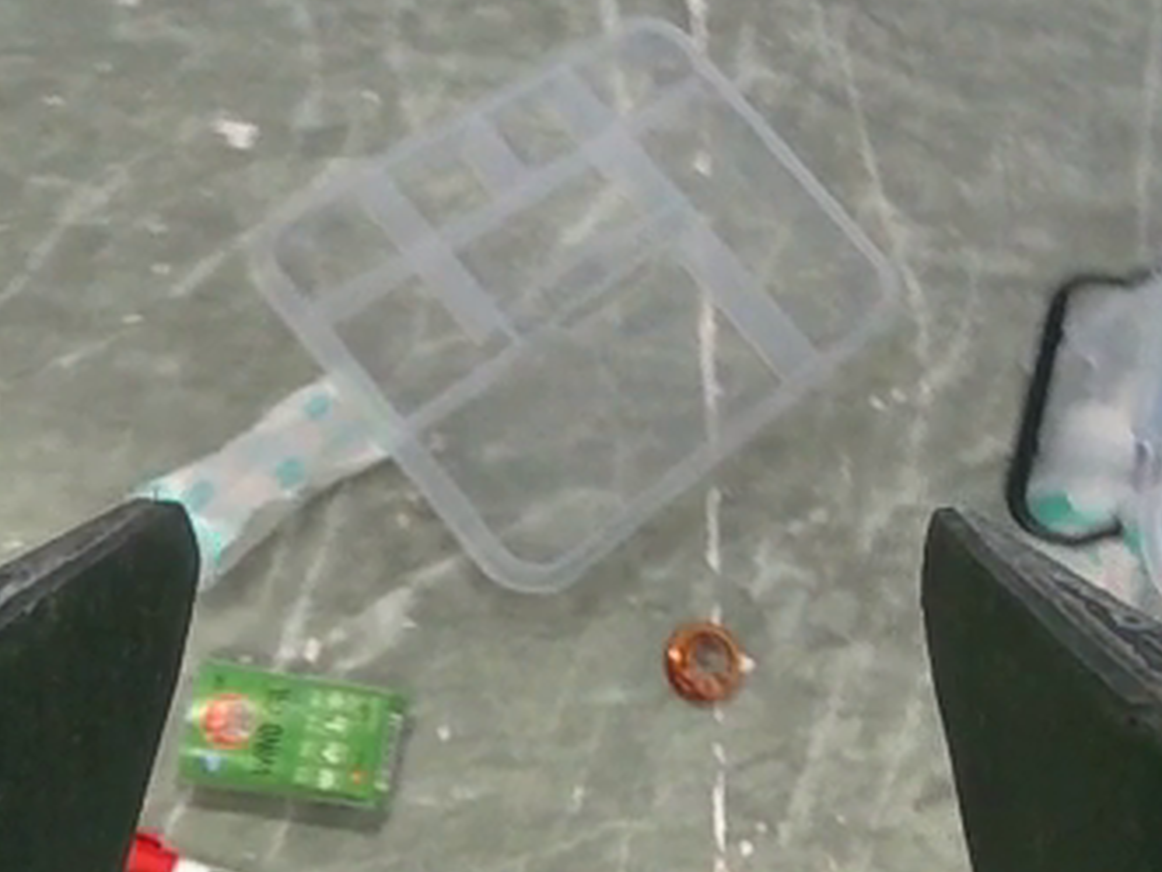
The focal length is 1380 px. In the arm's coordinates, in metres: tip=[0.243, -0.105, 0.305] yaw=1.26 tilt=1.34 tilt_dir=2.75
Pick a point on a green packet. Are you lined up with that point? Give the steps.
Green packet: at (267, 733)
Spot straight below the gripper: (303, 855)
Error right in the picture ~ -0.015 m
Error up in the picture ~ 0.031 m
Picture right, in the arm's axes = (cos(yaw), sin(yaw)) = (cos(1.26), sin(1.26)) = (0.306, 0.952)
Picture up, in the arm's axes = (-sin(yaw), cos(yaw)) = (-0.952, 0.306)
Move = error right * picture right + error up * picture up = -0.015 * (0.306, 0.952) + 0.031 * (-0.952, 0.306) = (-0.034, -0.005) m
Goal = tip + move = (0.243, -0.105) + (-0.034, -0.005) = (0.209, -0.110) m
Distance to move = sqrt((-0.034)**2 + (-0.005)**2) = 0.034 m
Lined up (within 0.02 m)? 0.034 >= 0.02, so no
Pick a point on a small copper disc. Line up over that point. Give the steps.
Small copper disc: at (701, 646)
Spot straight below the gripper: (303, 855)
Error right in the picture ~ 0.124 m
Error up in the picture ~ 0.072 m
Picture right, in the arm's axes = (cos(yaw), sin(yaw)) = (cos(1.26), sin(1.26)) = (0.306, 0.952)
Picture up, in the arm's axes = (-sin(yaw), cos(yaw)) = (-0.952, 0.306)
Move = error right * picture right + error up * picture up = 0.124 * (0.306, 0.952) + 0.072 * (-0.952, 0.306) = (-0.031, 0.140) m
Goal = tip + move = (0.243, -0.105) + (-0.031, 0.140) = (0.212, 0.035) m
Distance to move = sqrt((-0.031)**2 + 0.140**2) = 0.143 m
Already lined up (within 0.02 m)? 0.143 >= 0.02, so no
